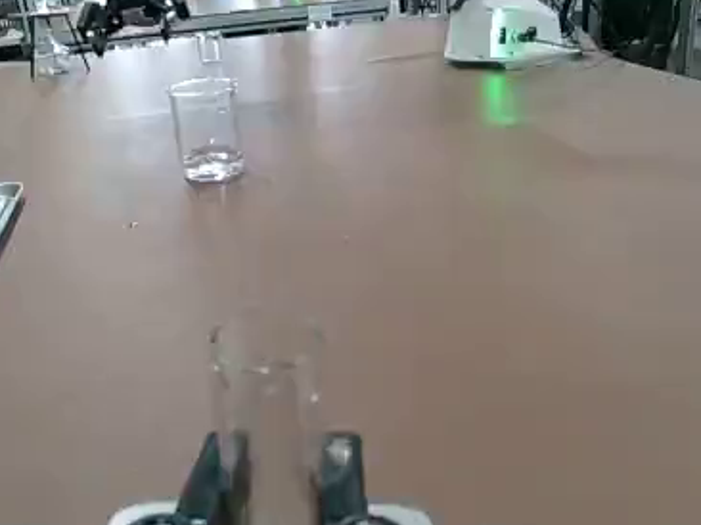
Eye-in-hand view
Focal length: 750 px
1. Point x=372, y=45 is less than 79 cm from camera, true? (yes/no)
no
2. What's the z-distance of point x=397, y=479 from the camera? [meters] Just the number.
0.358
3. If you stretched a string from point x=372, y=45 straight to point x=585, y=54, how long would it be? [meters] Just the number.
0.459
